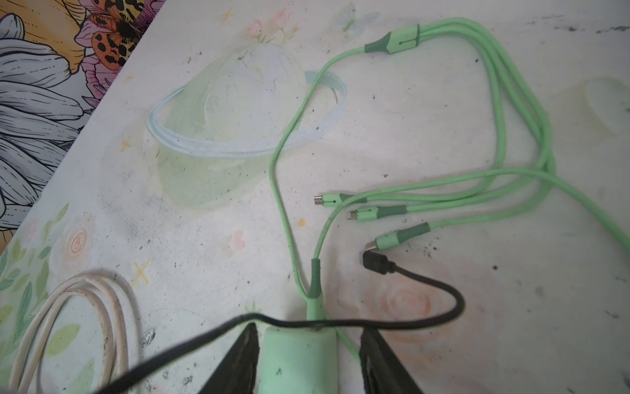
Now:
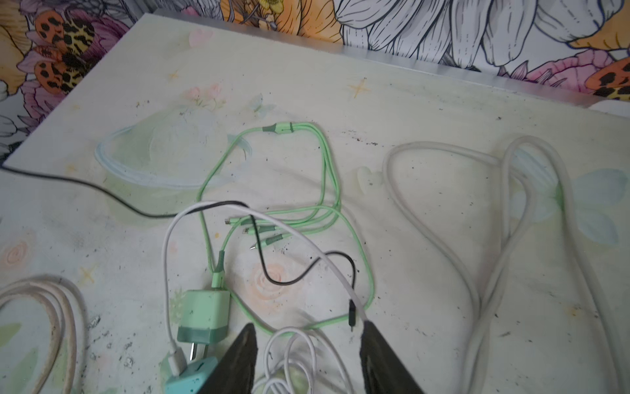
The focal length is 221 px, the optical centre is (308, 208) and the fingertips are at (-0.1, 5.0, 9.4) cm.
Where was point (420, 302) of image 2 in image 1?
out of view
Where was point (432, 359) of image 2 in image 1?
out of view
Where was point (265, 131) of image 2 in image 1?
[368, 52]
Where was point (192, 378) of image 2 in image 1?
out of view
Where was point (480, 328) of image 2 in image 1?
out of view
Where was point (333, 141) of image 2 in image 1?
[507, 44]
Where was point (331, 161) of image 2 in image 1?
[509, 81]
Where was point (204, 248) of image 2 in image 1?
[284, 242]
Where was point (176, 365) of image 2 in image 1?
out of view
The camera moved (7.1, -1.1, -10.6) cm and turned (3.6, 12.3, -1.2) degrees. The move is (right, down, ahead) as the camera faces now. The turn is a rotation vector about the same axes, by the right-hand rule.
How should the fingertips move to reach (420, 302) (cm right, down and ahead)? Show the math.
Match in image 1: out of view, so can't triangulate
Depth by eye ≈ 21.2 cm
Right of the camera ≈ 10.7 cm
Down from the camera ≈ 8.5 cm
From the fingertips = (right, down, depth) - fingertips = (10.7, 8.5, 21.2) - (-0.1, 5.0, 9.4) = (10.8, 3.5, 11.8) cm
Between the fingers? no
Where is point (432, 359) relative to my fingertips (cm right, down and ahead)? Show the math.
Match in image 1: out of view, so can't triangulate
Depth by eye ≈ 19.5 cm
Right of the camera ≈ 11.0 cm
Down from the camera ≈ 12.4 cm
From the fingertips = (right, down, depth) - fingertips = (11.0, 12.4, 19.5) - (-0.1, 5.0, 9.4) = (11.1, 7.4, 10.1) cm
Between the fingers? no
